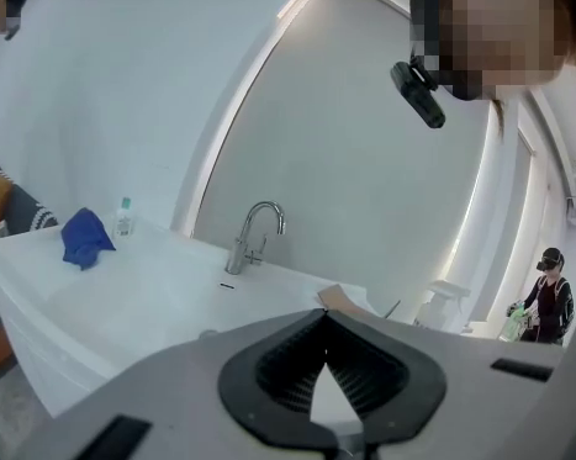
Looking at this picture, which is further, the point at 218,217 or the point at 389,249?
the point at 389,249

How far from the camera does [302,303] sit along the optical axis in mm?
579

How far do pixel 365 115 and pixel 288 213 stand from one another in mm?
628

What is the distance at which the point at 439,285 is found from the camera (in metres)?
0.293

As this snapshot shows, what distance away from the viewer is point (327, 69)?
72.4cm

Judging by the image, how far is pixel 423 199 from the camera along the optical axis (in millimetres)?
895

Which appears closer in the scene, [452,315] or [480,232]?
[452,315]

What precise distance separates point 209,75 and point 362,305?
1.017 meters

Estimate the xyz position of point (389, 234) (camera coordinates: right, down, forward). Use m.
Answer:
(0.542, 0.031, 0.910)

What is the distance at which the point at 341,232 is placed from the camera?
34.50 inches

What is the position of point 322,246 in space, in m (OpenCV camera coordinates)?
(0.163, 0.078, 0.879)

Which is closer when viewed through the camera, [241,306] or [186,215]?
[241,306]

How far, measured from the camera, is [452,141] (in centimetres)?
84.0

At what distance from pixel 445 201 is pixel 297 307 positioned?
1.114 metres

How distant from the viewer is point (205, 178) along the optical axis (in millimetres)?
764

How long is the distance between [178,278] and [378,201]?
894 millimetres

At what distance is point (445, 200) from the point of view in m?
0.915

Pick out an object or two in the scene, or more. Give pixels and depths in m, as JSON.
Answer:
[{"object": "white counter", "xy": [165, 303], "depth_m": 0.410}]
